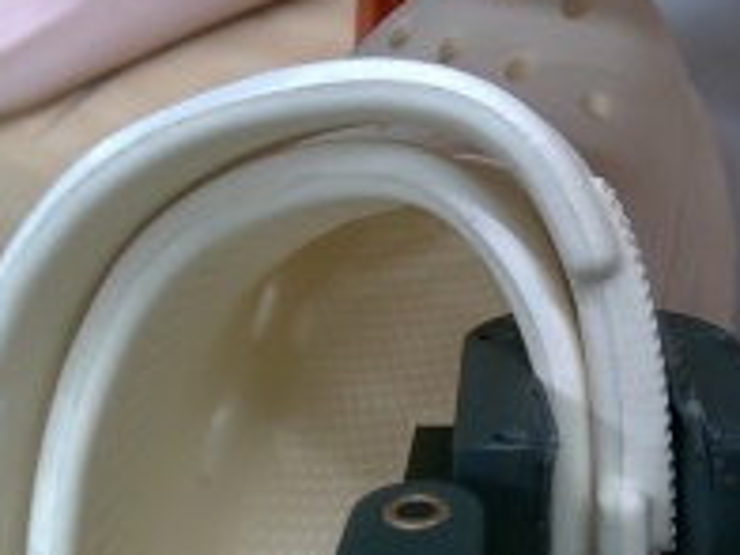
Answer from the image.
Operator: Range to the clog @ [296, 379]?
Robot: 15.6 centimeters
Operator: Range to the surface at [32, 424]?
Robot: 11.2 centimeters
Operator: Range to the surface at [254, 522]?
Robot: 16.2 centimeters
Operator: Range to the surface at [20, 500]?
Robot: 11.3 centimeters
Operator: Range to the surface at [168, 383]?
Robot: 13.0 centimeters
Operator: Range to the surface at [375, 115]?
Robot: 9.3 centimeters
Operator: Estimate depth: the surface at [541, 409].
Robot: 8.2 centimeters
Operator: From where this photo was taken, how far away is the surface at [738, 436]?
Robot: 7.1 centimeters
